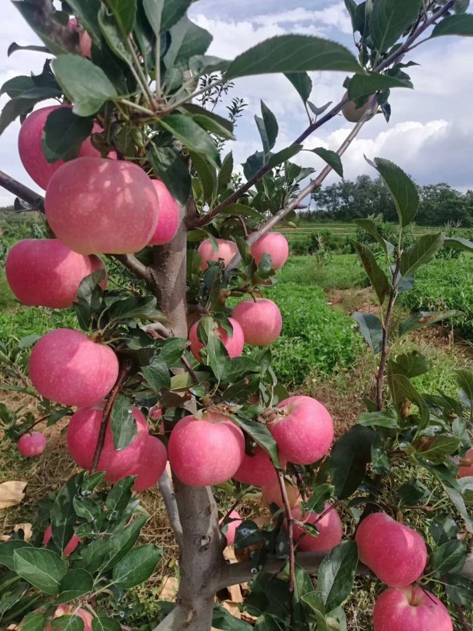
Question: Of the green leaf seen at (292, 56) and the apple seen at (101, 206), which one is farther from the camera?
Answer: The apple

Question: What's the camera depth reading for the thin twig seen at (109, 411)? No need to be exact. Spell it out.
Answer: Fifty-eight centimetres

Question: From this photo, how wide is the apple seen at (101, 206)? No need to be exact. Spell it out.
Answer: Nine centimetres

